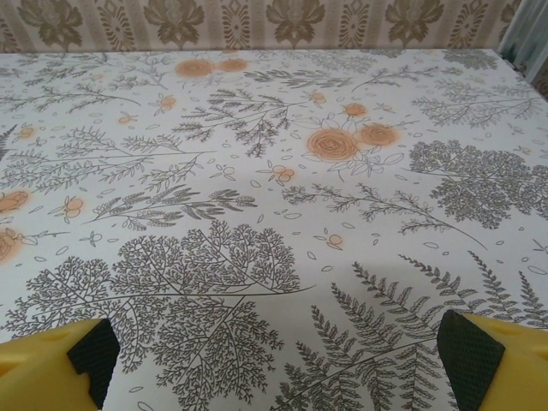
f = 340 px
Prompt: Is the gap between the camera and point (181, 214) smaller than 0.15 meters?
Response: No.

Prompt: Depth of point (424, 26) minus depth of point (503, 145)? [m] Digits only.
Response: 0.122

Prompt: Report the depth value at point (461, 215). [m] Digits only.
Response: 0.221

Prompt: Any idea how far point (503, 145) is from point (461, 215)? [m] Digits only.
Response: 0.097

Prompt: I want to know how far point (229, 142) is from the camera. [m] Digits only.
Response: 0.270

